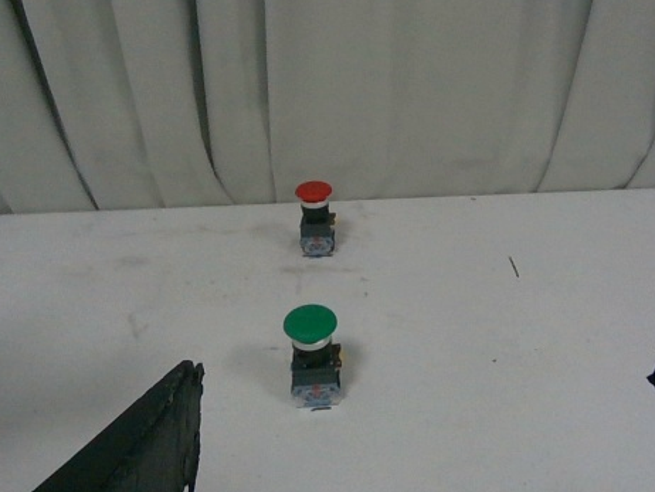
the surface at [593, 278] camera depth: 55.5 cm
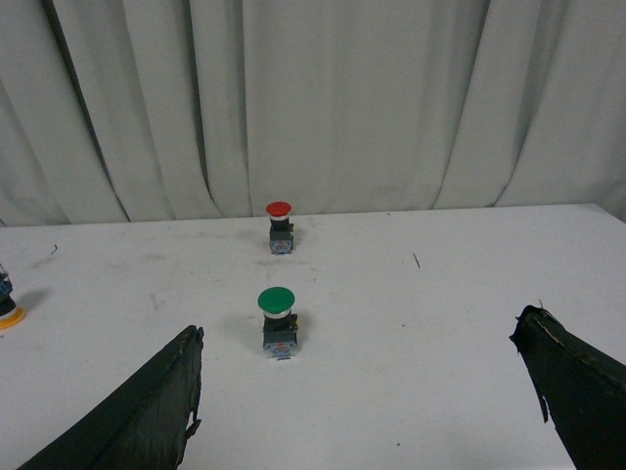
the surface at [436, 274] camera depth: 56.2 cm
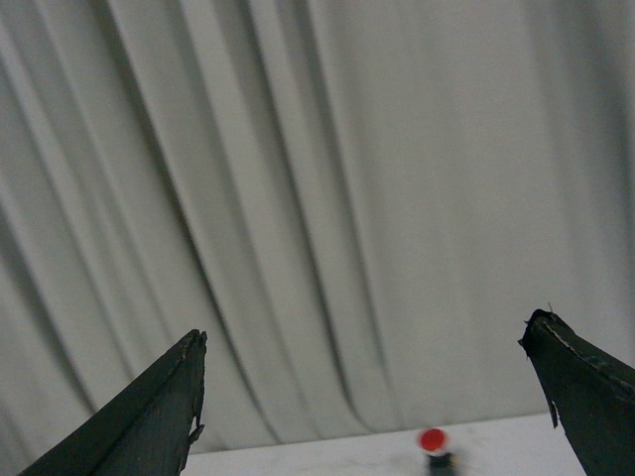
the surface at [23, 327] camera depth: 75.4 cm
